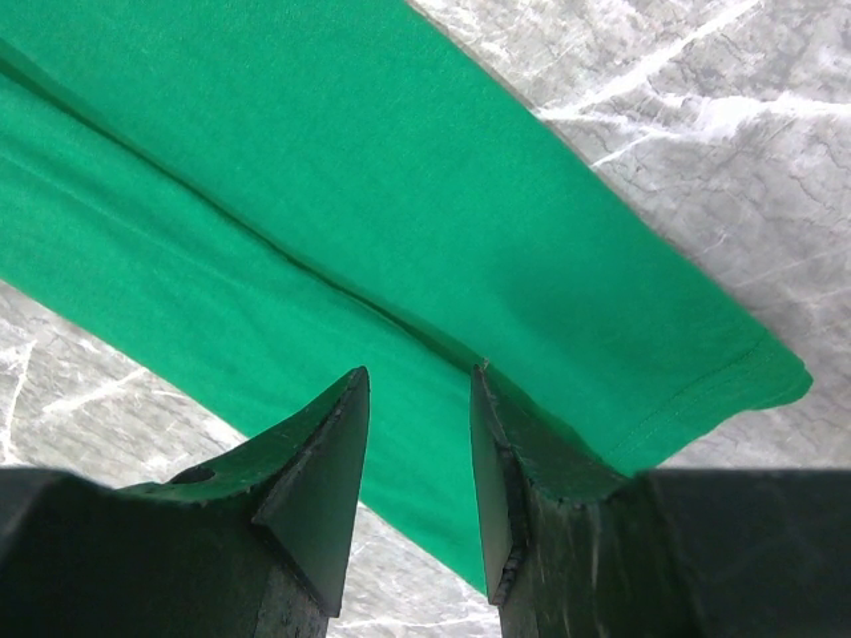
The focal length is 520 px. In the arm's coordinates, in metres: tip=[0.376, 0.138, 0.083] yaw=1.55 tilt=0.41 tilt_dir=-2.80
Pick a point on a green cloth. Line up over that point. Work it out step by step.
Green cloth: pixel (273, 196)
Where the gripper would land: (450, 281)
Gap right in the picture ≈ -0.070 m
Gap up in the picture ≈ 0.033 m
Picture right, in the arm's axes = (cos(yaw), sin(yaw)) = (cos(1.55), sin(1.55)) = (0.021, 1.000)
Picture up, in the arm's axes = (-sin(yaw), cos(yaw)) = (-1.000, 0.021)
Move = gap right × picture right + gap up × picture up = -0.070 × (0.021, 1.000) + 0.033 × (-1.000, 0.021) = (-0.034, -0.069) m
New position = tip + move = (0.376, 0.138) + (-0.034, -0.069) = (0.342, 0.069) m
Length of the move = √((-0.034)² + (-0.069)²) = 0.077 m
Lined up before the move (within 0.02 m)? 0.077 ≥ 0.02, so no
